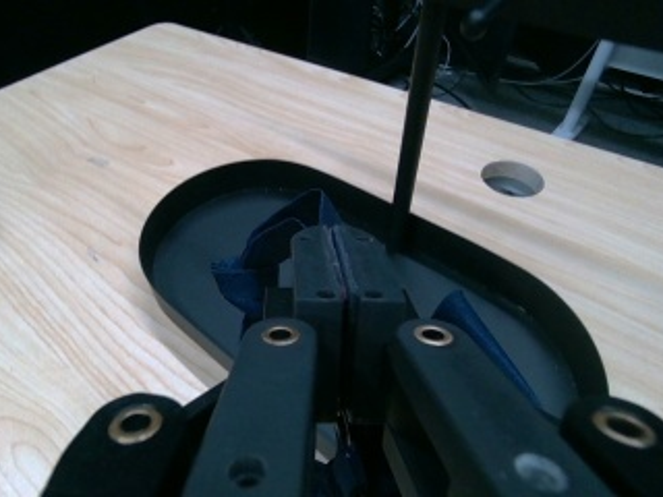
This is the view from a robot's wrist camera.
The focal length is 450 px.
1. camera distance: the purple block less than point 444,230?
I don't see any purple block in this image.
2. Point 475,131 from point 9,92, distance (cm)?
Looks like 52.4 cm.
3. Depth to point 452,152, please. Use cm.
41.5 cm.
4. dist point 521,361 to the thin black post at 413,114 (cm)?
Somewhere around 15.2 cm.
